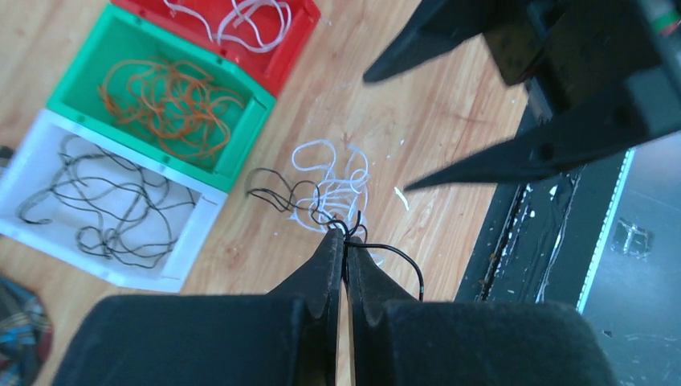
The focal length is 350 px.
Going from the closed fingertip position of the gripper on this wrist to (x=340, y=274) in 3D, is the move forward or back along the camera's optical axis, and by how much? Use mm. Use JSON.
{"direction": "back", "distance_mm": 48}

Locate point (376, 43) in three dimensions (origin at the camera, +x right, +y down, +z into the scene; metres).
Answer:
(0.038, -0.198, 0.450)

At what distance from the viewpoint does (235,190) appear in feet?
1.370

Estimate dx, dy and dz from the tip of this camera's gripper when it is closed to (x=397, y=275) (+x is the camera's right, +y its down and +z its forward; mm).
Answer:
(64, 79, 281)

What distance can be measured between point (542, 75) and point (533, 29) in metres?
0.034

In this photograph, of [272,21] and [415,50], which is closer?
[415,50]

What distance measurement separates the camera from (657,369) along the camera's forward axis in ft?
1.483

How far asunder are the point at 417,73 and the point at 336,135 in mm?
136

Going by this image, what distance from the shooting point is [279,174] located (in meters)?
0.424

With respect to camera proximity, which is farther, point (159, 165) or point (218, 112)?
point (218, 112)

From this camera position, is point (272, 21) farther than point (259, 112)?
Yes

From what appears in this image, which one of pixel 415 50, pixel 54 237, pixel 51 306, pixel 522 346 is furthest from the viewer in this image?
pixel 51 306

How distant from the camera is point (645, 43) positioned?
0.113 meters

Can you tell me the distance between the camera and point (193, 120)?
0.406m

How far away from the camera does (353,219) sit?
0.430 m

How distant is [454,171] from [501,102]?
0.339 m

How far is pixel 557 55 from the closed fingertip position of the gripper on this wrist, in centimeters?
12.5

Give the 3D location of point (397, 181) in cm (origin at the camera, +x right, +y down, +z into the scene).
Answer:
(6.5, -1.9, 43.9)

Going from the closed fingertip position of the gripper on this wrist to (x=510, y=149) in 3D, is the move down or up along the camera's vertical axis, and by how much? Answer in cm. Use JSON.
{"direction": "up", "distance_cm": 4.0}

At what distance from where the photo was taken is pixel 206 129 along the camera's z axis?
0.408 meters

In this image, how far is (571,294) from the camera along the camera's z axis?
447mm

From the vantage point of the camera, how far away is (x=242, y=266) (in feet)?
1.352

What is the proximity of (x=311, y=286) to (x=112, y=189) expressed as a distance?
15.90 inches

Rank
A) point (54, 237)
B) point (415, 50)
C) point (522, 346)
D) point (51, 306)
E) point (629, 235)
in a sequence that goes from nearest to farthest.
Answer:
point (522, 346) < point (415, 50) < point (54, 237) < point (51, 306) < point (629, 235)

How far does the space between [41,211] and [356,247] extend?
38.9cm

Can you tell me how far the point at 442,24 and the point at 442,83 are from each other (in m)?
0.285

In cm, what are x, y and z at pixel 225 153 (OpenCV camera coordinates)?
(-13.1, -4.7, 37.4)
